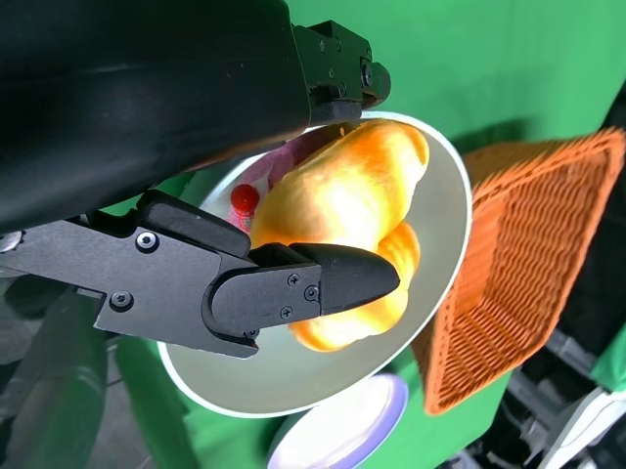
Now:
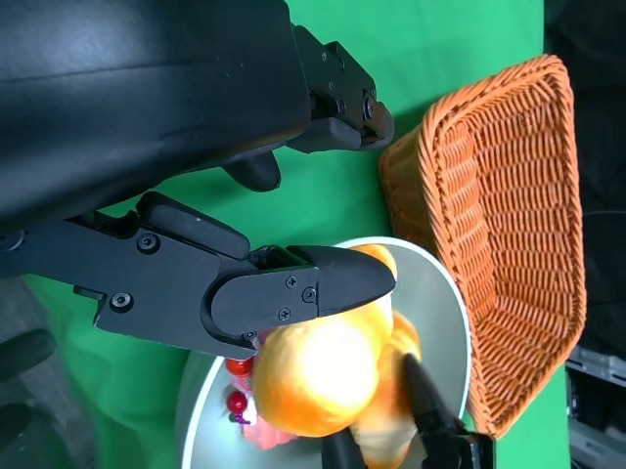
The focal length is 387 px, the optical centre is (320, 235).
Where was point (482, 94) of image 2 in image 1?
[529, 173]
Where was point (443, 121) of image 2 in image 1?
[485, 197]
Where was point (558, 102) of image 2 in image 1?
[605, 167]
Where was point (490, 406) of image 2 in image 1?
[441, 390]
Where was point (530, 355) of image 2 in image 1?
[490, 355]
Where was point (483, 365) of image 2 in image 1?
[449, 354]
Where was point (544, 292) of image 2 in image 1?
[523, 309]
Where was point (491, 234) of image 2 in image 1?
[498, 249]
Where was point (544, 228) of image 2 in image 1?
[545, 262]
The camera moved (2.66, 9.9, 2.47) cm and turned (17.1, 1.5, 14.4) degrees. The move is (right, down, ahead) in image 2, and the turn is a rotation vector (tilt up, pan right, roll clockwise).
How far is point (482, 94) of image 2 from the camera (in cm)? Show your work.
Match in image 1: (529, 173)
Lens distortion: small
Corrected for the turn = (529, 173) rotated by (-17.1, -1.5, -14.4) degrees = (505, 241)
Parallax in y = 241 - 94 = 147 px
Pixels from centre = 241 - 235 = 6 px
Depth = (focal length * move down - pixels from centre * move ahead) / parallax = (387 * 9.9 - 6 * 2.47) / 147 = (3831.3 - 14.82) / 147 = 3816.48 / 147 = 26.0 cm
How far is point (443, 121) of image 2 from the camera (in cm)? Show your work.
Match in image 1: (485, 197)
Lens distortion: small
Corrected for the turn = (485, 197) rotated by (-17.1, -1.5, -14.4) degrees = (473, 274)
Parallax in y = 274 - 121 = 153 px
Pixels from centre = 274 - 235 = 39 px
Depth = (focal length * move down - pixels from centre * move ahead) / parallax = (387 * 9.9 - 39 * 2.47) / 153 = (3831.3 - 96.33) / 153 = 3734.97 / 153 = 24.4 cm
